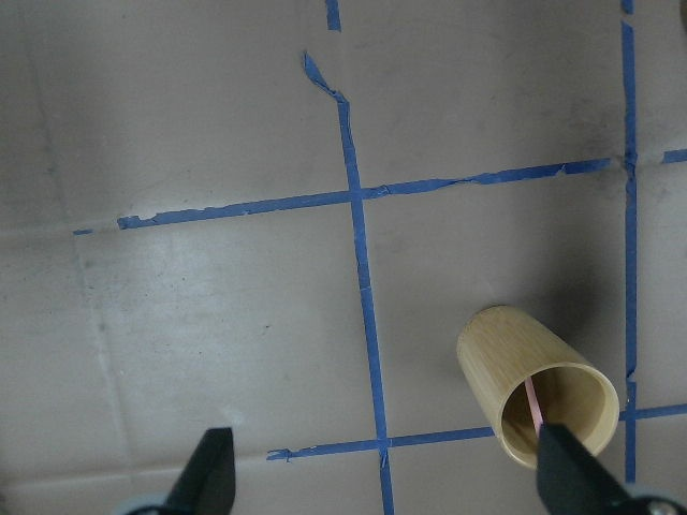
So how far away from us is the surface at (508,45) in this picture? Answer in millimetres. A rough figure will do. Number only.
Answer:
409
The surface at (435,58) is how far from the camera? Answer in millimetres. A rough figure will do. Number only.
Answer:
411
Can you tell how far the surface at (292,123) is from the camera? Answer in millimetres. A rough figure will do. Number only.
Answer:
421
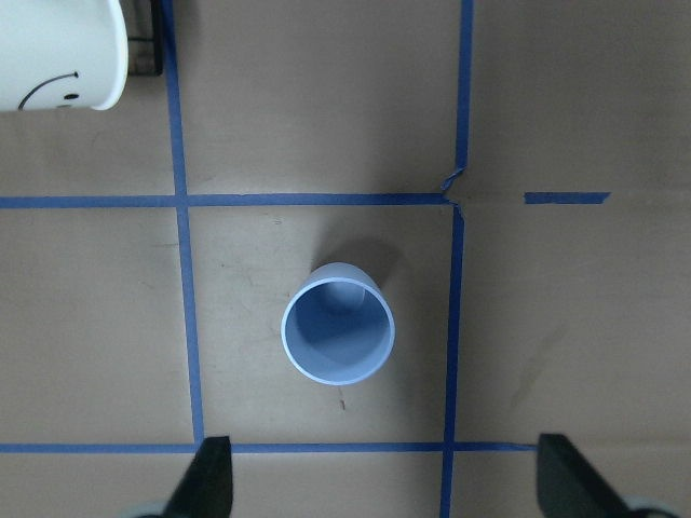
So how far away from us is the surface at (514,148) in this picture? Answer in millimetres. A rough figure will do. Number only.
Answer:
422
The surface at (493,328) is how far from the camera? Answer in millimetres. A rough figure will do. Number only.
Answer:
458
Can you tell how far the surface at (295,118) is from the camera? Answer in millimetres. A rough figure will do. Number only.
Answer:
415
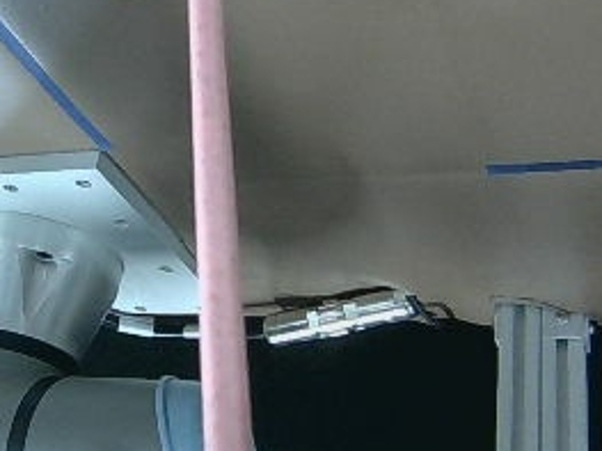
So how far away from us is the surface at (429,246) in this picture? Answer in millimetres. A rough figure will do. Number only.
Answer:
767
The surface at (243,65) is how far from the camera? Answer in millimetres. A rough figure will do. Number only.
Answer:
584
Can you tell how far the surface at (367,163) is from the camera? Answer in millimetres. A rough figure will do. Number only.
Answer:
669
